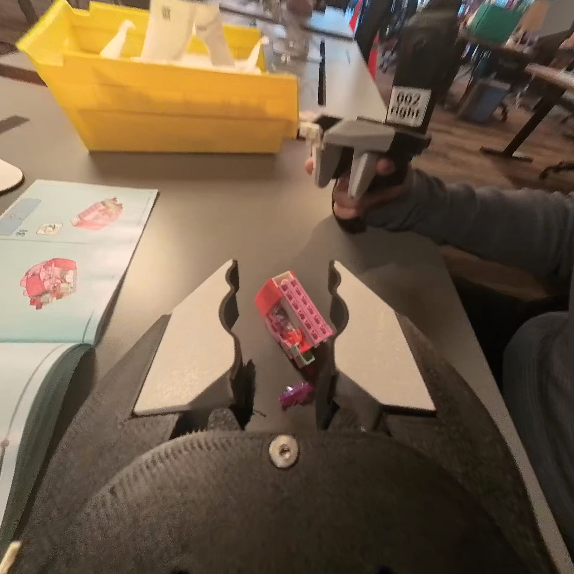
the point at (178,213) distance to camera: 27.2 centimeters
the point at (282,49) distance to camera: 83.2 centimeters
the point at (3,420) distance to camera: 11.9 centimeters
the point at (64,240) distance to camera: 22.3 centimeters
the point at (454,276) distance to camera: 40.9 centimeters
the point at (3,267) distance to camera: 19.6 centimeters
